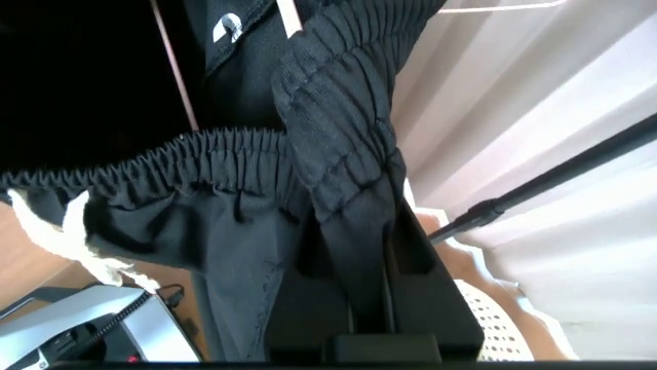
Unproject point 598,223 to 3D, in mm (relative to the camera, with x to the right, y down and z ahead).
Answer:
(729, 99, 868)

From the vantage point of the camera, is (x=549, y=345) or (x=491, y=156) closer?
(x=491, y=156)

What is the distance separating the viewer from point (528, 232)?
3.568 feet

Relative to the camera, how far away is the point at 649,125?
0.267 metres

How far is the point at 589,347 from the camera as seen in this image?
1.214 m

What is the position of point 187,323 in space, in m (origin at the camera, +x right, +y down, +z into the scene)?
(-0.429, 0.428, 1.032)

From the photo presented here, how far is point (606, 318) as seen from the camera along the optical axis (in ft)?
3.491

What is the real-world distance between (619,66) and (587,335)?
103.0cm

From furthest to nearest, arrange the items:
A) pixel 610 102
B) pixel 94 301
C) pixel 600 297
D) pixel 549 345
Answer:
pixel 549 345 > pixel 600 297 > pixel 94 301 > pixel 610 102

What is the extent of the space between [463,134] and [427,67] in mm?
238

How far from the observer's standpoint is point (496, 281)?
1.357 metres

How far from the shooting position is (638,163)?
70.5 cm

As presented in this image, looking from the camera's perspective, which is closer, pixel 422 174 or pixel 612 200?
pixel 612 200

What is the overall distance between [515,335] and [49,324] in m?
1.271

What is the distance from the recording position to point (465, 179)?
113.5 centimetres

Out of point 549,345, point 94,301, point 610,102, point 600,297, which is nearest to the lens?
point 610,102

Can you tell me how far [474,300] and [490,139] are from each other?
0.503 metres

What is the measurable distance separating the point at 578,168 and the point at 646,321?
3.288ft

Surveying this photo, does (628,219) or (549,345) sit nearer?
(628,219)

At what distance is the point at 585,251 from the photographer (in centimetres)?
94.8

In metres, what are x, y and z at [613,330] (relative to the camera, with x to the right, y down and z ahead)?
(0.949, 0.473, 1.072)

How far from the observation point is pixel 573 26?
0.641 metres

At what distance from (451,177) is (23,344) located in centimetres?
128.7
